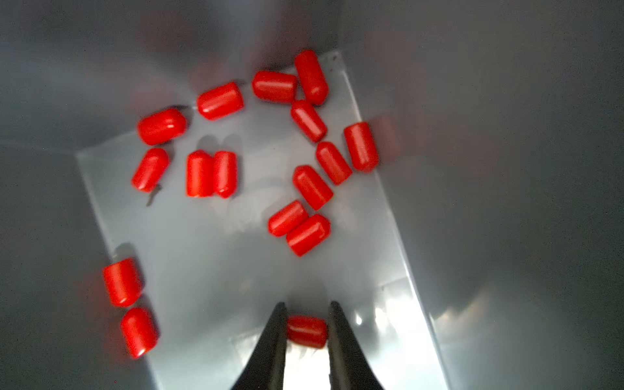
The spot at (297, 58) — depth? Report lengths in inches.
The spot at (297, 58) is at a depth of 3.8 inches.
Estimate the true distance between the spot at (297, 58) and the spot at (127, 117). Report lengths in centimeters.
The spot at (297, 58) and the spot at (127, 117) are 7.6 centimeters apart.
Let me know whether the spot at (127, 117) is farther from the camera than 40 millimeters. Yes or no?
yes
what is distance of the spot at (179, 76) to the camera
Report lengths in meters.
The distance between the lens and the spot at (179, 76) is 0.082 meters.
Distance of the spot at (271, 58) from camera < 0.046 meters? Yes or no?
no
